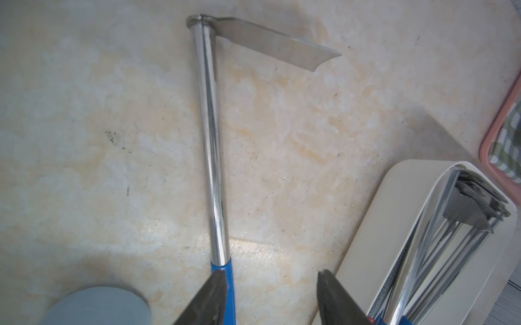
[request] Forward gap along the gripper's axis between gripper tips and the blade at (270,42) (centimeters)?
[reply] Approx. 15.7 centimeters
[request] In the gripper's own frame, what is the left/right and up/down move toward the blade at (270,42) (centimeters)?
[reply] 0.6 centimeters right and 11.2 centimeters up
